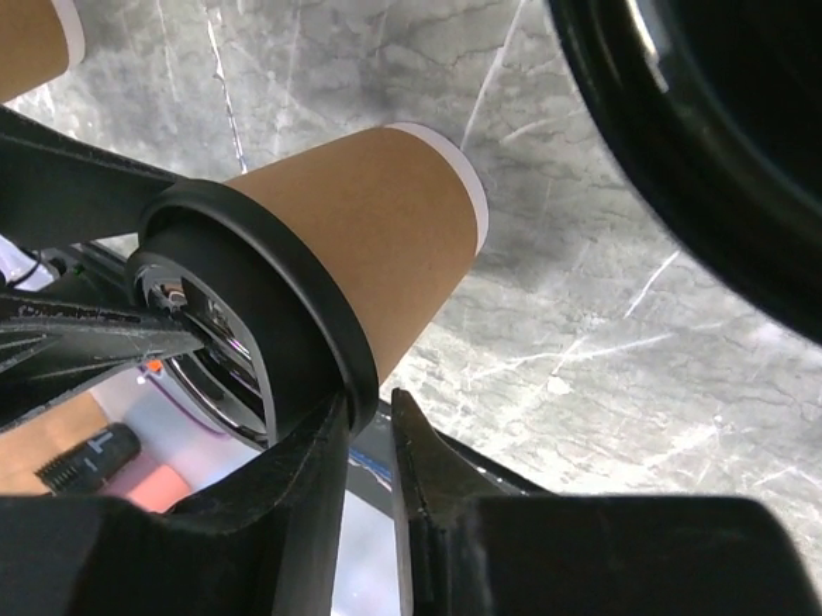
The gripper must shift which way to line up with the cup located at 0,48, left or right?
Left.
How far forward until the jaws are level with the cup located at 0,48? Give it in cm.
Roughly 18.7 cm.
